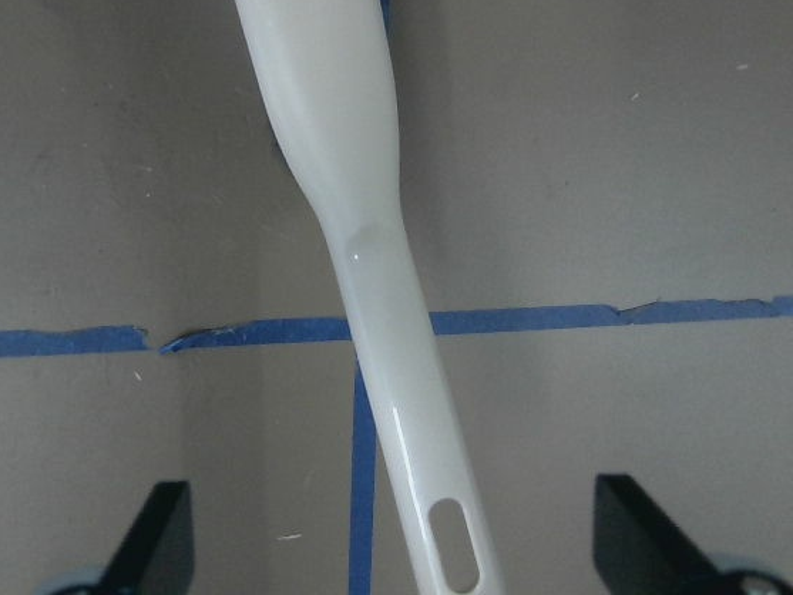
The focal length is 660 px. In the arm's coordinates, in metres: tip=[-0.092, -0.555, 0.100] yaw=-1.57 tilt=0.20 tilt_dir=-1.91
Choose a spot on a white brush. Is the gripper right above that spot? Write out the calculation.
White brush: at (339, 125)
Where the gripper would land: (323, 364)
Offset right in the picture ≈ -0.004 m
Offset up in the picture ≈ 0.089 m
Picture right, in the arm's axes = (cos(yaw), sin(yaw)) = (cos(-1.57), sin(-1.57)) = (0.001, -1.000)
Picture up, in the arm's axes = (-sin(yaw), cos(yaw)) = (1.000, 0.001)
Move = offset right × picture right + offset up × picture up = -0.004 × (0.001, -1.000) + 0.089 × (1.000, 0.001) = (0.089, 0.004) m
New position = tip + move = (-0.092, -0.555) + (0.089, 0.004) = (-0.003, -0.551) m
Distance to move = √(0.089² + 0.004²) = 0.089 m
Lined up (within 0.02 m)? 0.089 ≥ 0.02, so no
